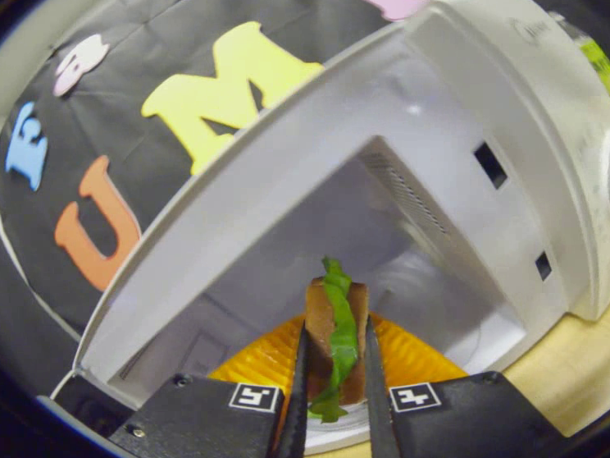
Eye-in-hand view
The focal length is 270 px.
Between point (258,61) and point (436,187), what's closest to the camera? point (436,187)
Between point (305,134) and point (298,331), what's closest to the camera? point (305,134)
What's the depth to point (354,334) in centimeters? 10.9
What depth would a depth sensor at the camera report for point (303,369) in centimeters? 9.0
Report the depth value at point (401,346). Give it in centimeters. 10.2
